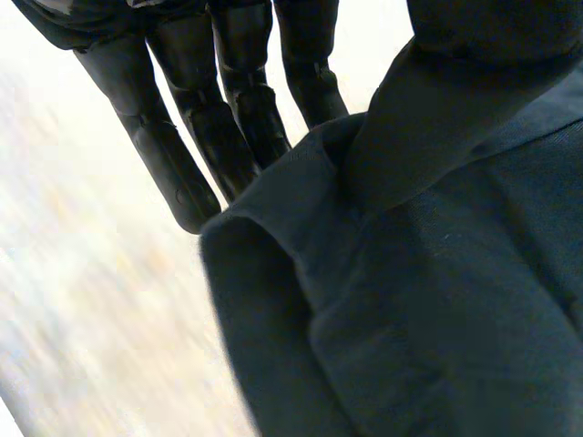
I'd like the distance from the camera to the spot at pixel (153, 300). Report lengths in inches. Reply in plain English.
From the lens, the spot at pixel (153, 300) is about 26.5 in away.

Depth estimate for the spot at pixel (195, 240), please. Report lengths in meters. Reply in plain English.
The spot at pixel (195, 240) sits 0.703 m from the camera.

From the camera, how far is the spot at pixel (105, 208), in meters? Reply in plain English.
Seen from the camera, the spot at pixel (105, 208) lies at a depth of 0.676 m.

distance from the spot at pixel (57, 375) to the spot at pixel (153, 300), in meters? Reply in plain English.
From the spot at pixel (57, 375) to the spot at pixel (153, 300) it is 0.199 m.

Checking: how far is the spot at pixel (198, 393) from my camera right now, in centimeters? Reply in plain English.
The estimated depth of the spot at pixel (198, 393) from the camera is 66.7 cm.

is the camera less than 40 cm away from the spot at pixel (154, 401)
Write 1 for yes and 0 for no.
0

